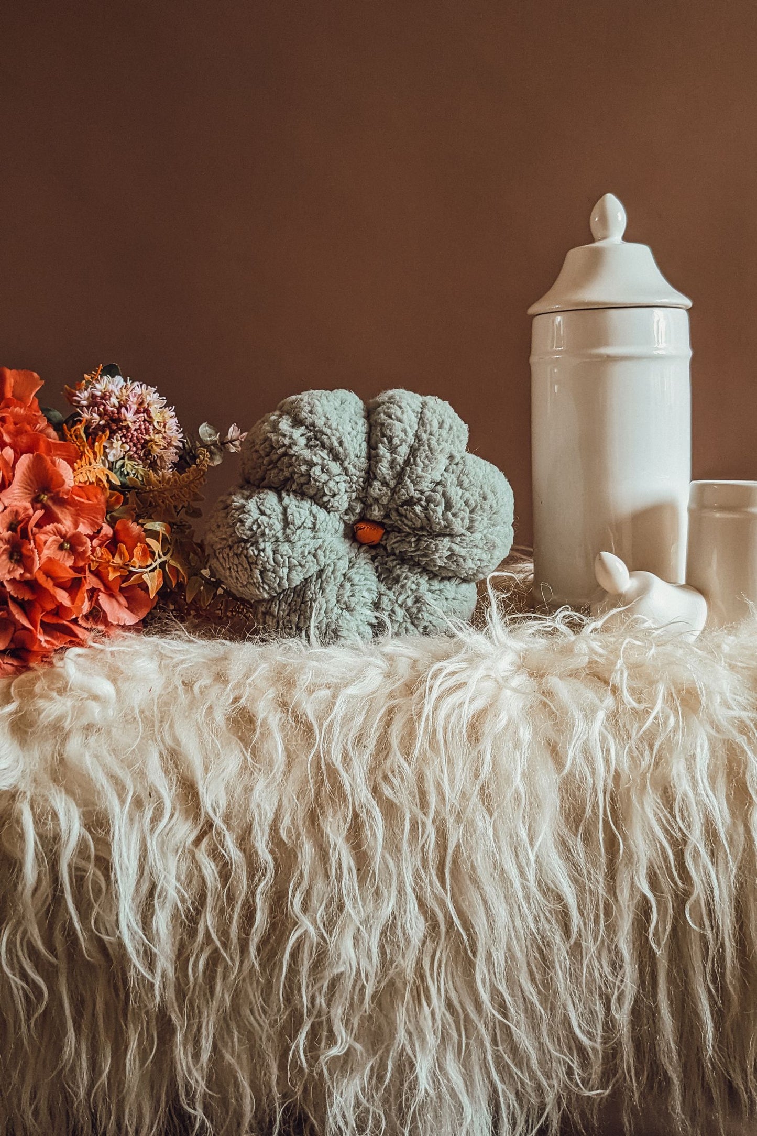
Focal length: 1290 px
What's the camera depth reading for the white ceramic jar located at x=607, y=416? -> 92.3 cm
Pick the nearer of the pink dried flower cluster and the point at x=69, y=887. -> The point at x=69, y=887
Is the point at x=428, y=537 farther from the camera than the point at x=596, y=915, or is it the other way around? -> The point at x=428, y=537
